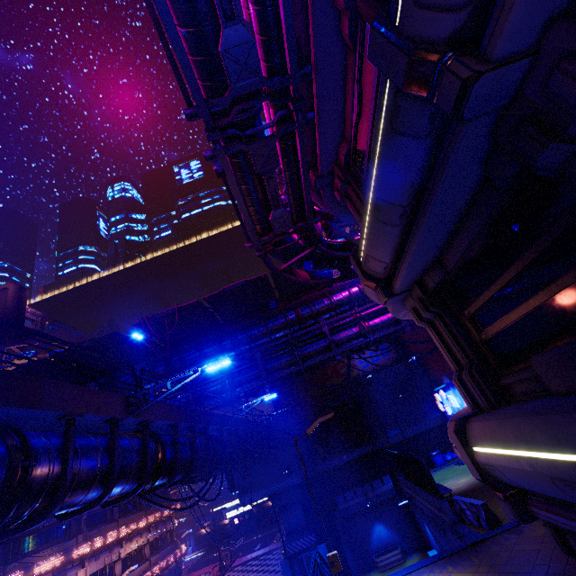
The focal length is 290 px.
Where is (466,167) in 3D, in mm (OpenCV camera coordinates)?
(2449, -1647, 3947)

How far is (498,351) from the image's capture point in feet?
18.8

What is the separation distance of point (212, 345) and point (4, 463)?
1558 centimetres

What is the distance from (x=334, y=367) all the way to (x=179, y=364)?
17728 millimetres

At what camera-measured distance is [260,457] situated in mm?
23375

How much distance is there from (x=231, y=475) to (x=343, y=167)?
2861 centimetres

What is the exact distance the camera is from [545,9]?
2484 millimetres

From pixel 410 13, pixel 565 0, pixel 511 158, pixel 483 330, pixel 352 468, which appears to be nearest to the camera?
pixel 565 0

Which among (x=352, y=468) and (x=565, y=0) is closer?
(x=565, y=0)

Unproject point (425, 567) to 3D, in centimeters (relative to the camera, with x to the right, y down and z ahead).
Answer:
(532, 1083, 1116)

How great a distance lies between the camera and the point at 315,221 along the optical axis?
35.7ft

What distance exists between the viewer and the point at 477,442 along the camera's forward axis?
5.26 meters

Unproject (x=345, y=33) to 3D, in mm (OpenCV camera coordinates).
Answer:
(1213, -5397, 6113)

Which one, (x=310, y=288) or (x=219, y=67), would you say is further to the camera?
(x=310, y=288)

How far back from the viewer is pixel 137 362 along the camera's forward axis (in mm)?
20469

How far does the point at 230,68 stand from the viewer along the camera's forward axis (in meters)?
5.91

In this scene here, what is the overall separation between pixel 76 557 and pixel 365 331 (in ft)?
100

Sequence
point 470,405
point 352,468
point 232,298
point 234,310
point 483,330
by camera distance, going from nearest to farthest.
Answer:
point 483,330 < point 470,405 < point 232,298 < point 234,310 < point 352,468

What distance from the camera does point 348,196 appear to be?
30.8 feet

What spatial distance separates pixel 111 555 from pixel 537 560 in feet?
113

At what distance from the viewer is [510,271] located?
460cm

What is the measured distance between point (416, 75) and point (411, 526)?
30.9 metres

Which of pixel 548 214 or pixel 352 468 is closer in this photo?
pixel 548 214
